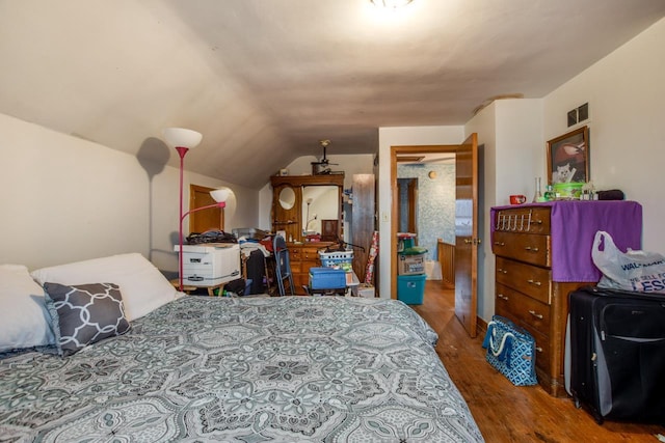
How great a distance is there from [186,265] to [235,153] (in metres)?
1.49

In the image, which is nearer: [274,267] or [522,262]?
[522,262]

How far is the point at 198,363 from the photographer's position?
1.03m

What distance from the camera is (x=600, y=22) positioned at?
5.38ft

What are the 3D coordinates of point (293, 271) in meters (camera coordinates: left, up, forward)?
(0.59, -0.76, 4.35)

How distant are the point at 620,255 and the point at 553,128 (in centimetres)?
138

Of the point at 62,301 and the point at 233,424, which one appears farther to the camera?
the point at 62,301

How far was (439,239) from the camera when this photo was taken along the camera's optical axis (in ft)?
18.0

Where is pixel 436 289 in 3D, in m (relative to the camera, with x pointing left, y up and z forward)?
(-1.71, -1.13, 4.71)

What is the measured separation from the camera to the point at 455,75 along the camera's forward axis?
2.23m

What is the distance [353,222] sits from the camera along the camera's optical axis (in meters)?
4.37

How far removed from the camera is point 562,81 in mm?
2363

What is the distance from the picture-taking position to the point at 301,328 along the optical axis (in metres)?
1.39

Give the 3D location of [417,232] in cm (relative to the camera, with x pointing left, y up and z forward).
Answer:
(-161, -22, 546)

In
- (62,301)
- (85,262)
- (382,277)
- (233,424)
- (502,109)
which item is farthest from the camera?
(382,277)

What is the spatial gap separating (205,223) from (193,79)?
1.69 m

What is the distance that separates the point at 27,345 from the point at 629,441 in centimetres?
286

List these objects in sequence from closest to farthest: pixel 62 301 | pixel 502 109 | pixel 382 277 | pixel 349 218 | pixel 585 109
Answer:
pixel 62 301 < pixel 585 109 < pixel 502 109 < pixel 382 277 < pixel 349 218

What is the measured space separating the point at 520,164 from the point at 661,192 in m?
1.11

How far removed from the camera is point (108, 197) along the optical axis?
6.69 ft

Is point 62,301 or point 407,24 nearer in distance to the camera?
point 62,301

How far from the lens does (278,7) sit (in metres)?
1.50

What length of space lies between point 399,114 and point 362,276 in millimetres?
2358
